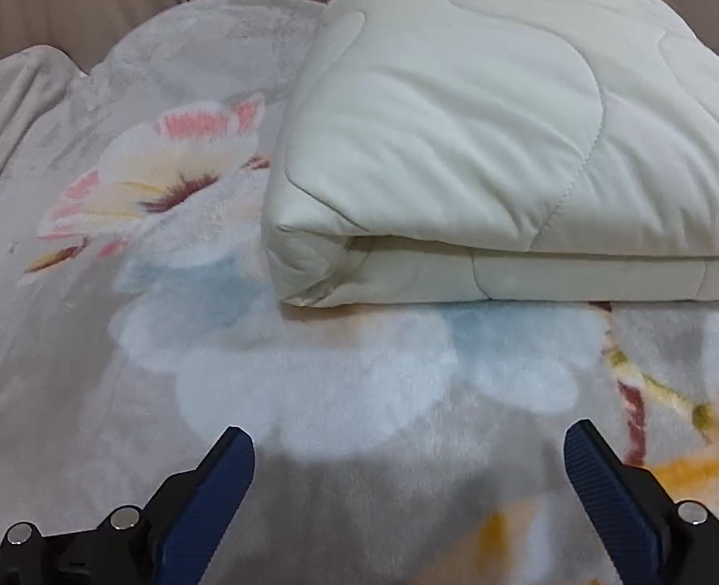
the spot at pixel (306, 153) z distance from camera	13.6 centimeters
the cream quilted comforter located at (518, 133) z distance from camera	12.0 centimeters
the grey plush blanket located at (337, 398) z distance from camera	14.8 centimeters
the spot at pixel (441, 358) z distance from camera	15.5 centimeters
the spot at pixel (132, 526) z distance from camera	6.7 centimeters
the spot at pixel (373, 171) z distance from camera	12.9 centimeters
